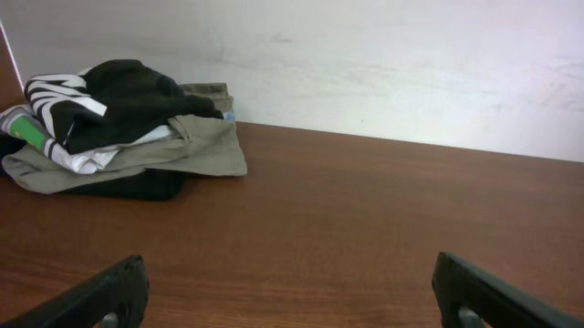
From this vantage point, how far off is the pale wall located at [383, 63]? Answer in centimeters.

Approximately 56.6 centimeters.

What is the Euclidean distance between the khaki-olive garment located at [197, 145] and point [535, 267]? Answer in centimeters.

Approximately 44.7 centimeters.

How much distance separates the camera from the khaki-olive garment located at [197, 145]? Answer in centimeters.

Approximately 39.8 centimeters.

camera to point [535, 267] distance pls
Answer in centimeters.

Approximately 35.1 centimeters.

Give me the range from the camera to point [209, 72]. Answer in centimeters.

Approximately 58.6 centimeters.

